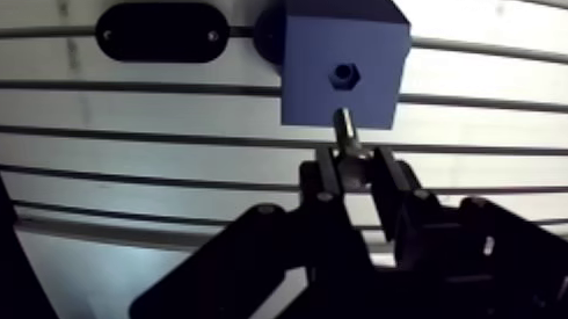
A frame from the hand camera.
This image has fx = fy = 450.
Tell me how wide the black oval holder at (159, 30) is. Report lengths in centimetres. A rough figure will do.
4
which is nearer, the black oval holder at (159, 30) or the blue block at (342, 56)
blue block
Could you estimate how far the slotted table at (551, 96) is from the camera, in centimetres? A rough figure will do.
35
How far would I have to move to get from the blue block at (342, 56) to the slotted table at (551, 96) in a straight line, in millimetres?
230
